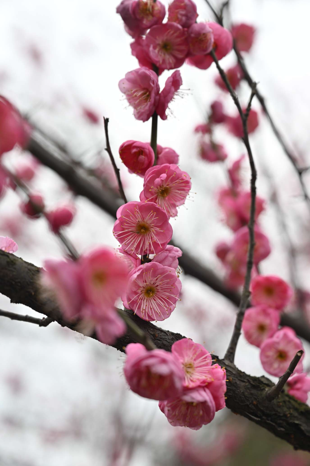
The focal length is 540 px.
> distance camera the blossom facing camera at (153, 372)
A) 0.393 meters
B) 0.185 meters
B) 0.185 meters
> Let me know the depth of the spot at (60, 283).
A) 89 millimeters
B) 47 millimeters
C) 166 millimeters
C) 166 millimeters
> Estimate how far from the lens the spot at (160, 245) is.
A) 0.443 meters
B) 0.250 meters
B) 0.250 meters
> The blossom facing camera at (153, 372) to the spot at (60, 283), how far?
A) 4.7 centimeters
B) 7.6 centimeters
A) 4.7 centimeters
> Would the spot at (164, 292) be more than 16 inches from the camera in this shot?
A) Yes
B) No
B) No
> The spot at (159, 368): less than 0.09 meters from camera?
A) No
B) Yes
A) No
